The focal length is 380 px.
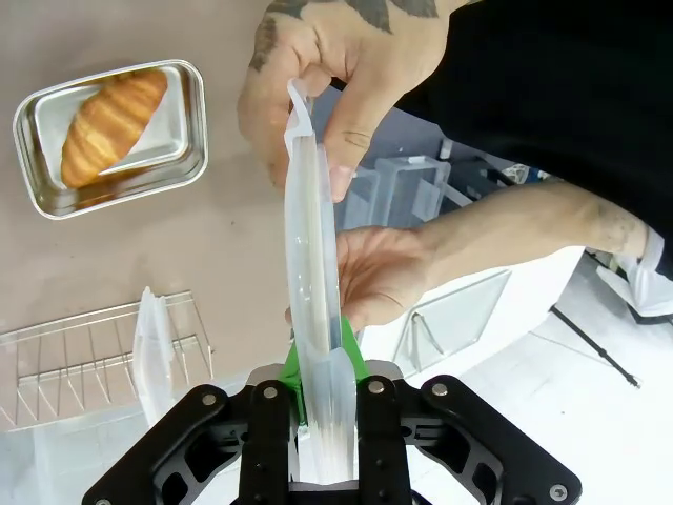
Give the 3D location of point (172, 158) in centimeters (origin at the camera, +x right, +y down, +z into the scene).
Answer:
(-18.0, -10.8, 37.3)

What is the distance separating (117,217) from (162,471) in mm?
376

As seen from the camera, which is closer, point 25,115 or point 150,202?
point 25,115

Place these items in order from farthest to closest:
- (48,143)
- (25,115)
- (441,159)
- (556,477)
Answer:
(441,159) > (48,143) > (25,115) > (556,477)

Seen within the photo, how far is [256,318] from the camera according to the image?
56.3 centimetres

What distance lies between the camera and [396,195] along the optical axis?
1711mm

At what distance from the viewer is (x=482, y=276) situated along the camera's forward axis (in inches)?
37.51

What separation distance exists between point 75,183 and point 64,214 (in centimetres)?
3.3

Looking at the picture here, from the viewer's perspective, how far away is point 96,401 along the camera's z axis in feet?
1.623

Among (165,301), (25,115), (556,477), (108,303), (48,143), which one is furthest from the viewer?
(165,301)

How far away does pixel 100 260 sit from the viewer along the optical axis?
0.390 meters

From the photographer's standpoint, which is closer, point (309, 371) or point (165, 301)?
point (309, 371)

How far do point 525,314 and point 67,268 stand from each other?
4.627ft

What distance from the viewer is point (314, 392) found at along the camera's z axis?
116 mm

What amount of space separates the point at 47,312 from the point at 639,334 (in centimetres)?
280.5

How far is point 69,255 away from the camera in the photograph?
1.199 ft

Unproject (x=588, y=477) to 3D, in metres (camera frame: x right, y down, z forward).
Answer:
(1.179, 1.040, 1.339)

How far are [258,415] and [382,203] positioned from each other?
1.558m

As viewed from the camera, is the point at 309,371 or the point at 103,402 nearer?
the point at 309,371

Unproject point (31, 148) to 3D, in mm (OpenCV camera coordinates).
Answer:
(-311, -111, 282)

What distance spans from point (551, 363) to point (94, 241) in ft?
7.309

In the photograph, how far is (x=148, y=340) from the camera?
0.371 meters

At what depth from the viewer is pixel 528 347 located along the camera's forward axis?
202.3 centimetres
